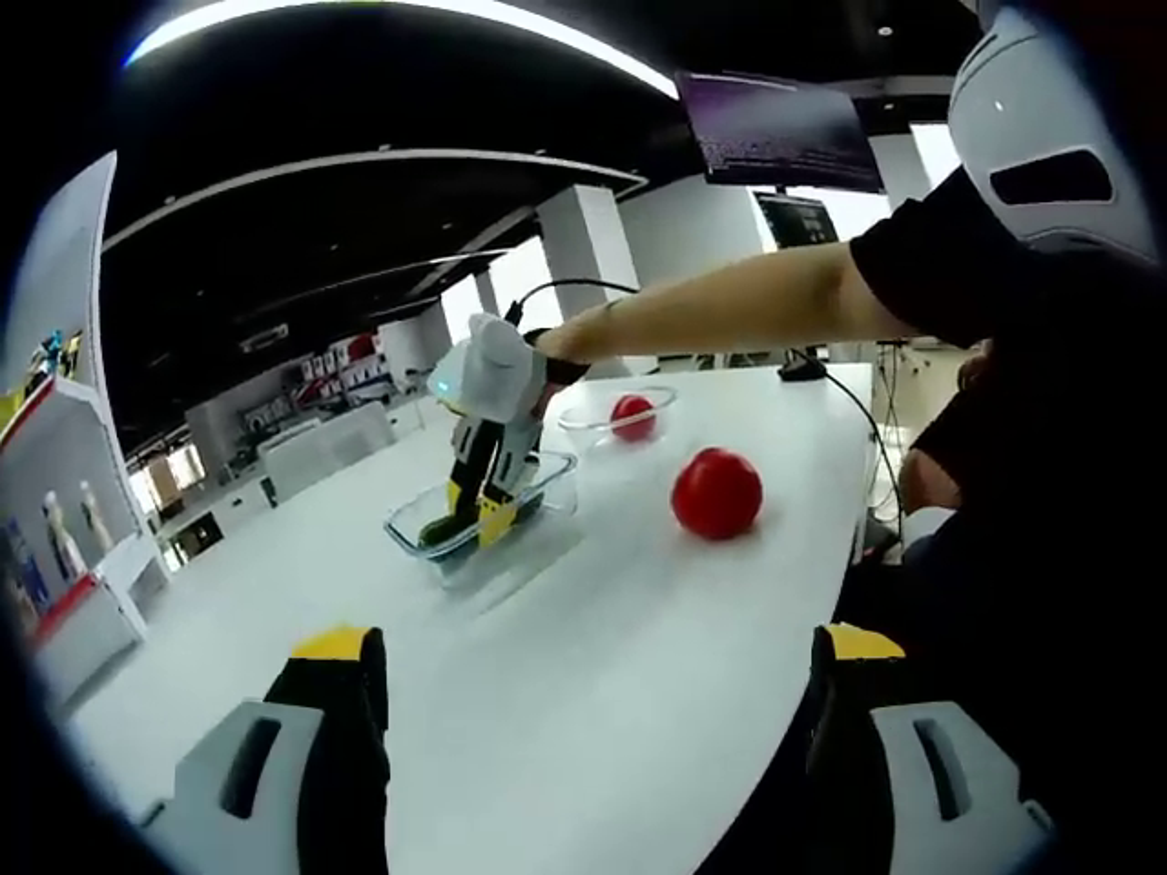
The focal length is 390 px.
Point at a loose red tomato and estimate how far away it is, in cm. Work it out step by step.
Position in the image: (717, 493)
Opposite edges: (698, 535), (738, 455)
Span in the image = sqrt((738 - 698)**2 + (535 - 455)**2) = 89 px
Real span ~ 7.0 cm
Depth = focal length * real span / span in the image = 390 * 7.0 / 89 = 30.7 cm
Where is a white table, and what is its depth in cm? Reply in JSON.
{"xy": [584, 675], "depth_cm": 20.4}
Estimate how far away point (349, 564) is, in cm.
40.7
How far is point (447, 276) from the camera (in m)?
5.281
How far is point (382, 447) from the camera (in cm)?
110.7
